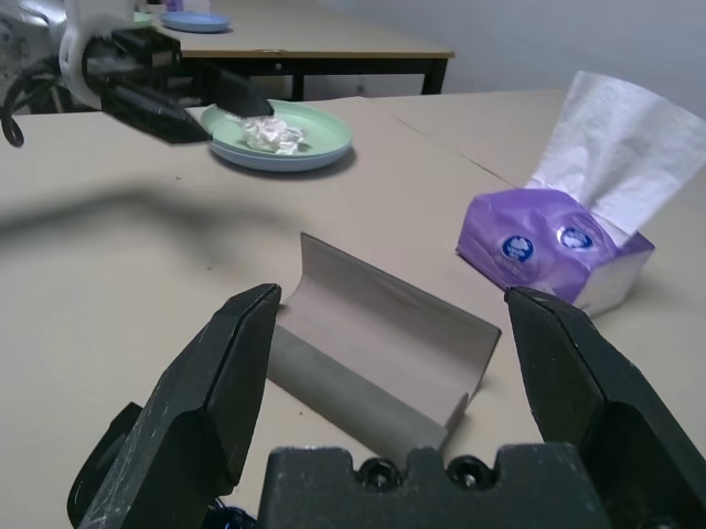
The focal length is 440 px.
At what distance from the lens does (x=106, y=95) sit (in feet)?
0.963

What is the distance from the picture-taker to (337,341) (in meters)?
0.299

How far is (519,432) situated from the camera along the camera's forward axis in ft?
0.842

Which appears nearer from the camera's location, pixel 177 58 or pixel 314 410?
pixel 314 410

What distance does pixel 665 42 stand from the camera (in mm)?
1153

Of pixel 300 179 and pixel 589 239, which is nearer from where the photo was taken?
pixel 589 239

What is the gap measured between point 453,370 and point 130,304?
22.7cm

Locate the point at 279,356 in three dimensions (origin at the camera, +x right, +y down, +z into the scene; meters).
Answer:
(-0.040, 0.055, 0.256)

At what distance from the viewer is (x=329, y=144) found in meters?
0.560

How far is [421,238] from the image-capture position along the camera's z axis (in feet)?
1.400

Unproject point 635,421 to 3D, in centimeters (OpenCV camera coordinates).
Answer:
(4.9, 2.7, 7.3)

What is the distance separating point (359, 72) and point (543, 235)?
1.093m

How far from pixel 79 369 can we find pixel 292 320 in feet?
0.437

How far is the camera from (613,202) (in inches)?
13.17

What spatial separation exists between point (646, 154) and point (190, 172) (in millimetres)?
432

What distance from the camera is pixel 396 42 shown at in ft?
4.705

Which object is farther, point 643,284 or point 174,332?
point 643,284

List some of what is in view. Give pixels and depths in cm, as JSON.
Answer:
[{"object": "pale green plate", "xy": [321, 150], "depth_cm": 54.3}, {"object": "crumpled tissue wad", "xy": [273, 132], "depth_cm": 51.4}]
